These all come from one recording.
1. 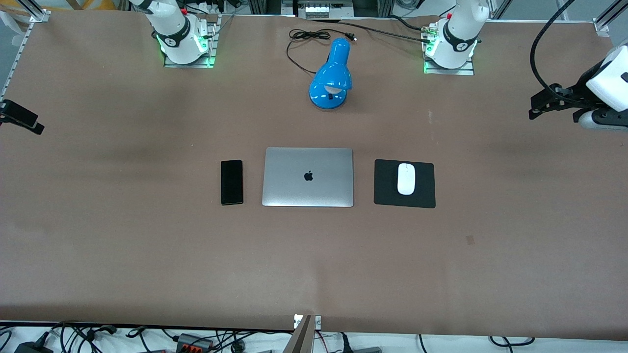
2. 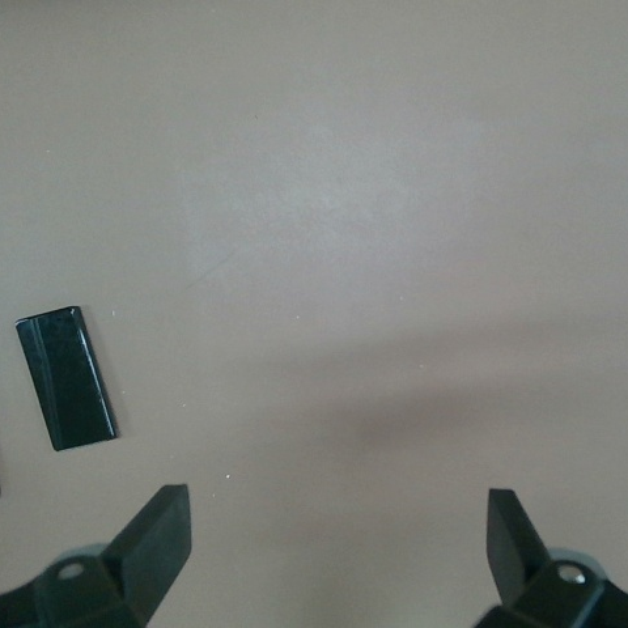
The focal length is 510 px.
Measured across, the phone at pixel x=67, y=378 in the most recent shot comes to 3 inches.
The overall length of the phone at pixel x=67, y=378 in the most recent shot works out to 6 inches.
